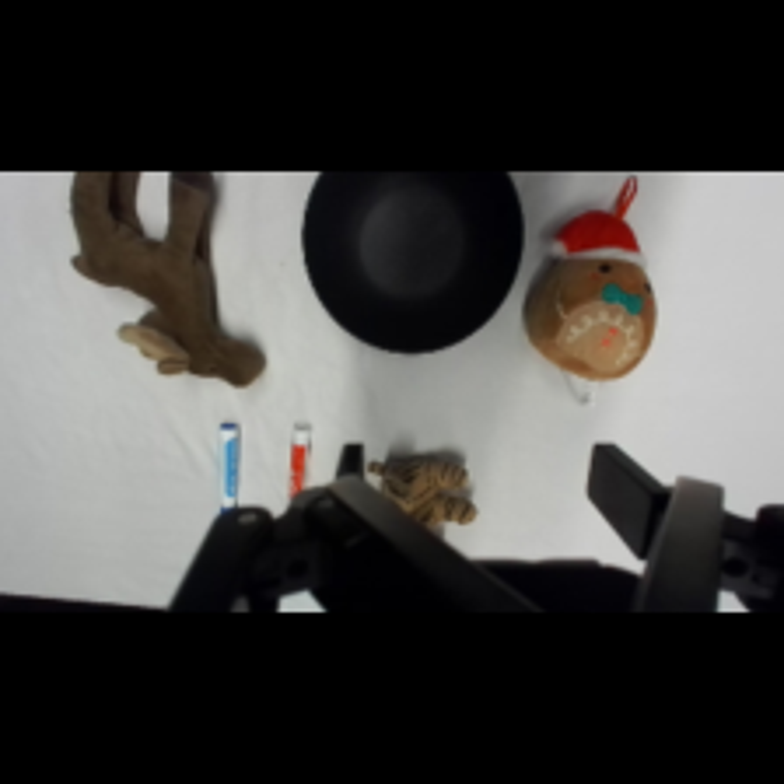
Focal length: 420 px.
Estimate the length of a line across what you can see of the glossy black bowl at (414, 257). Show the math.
Real size: about 17.5 cm
Edge pixels: (306, 262), (519, 262)
Size in pixels = 519 - 306 = 213 px
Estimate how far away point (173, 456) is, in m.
0.46
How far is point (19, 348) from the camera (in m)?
0.43
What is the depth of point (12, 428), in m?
0.46
